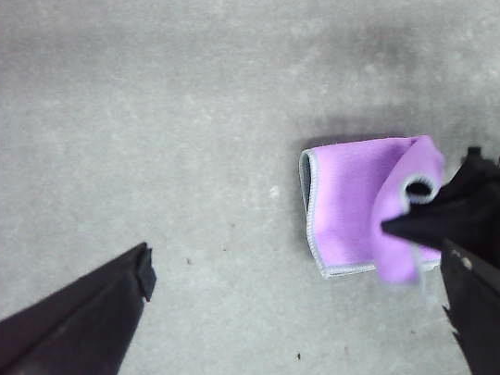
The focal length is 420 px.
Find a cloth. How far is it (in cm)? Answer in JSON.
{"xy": [362, 184], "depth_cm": 35.5}
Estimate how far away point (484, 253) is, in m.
0.256
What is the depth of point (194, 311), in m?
0.328
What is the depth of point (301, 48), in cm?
36.8
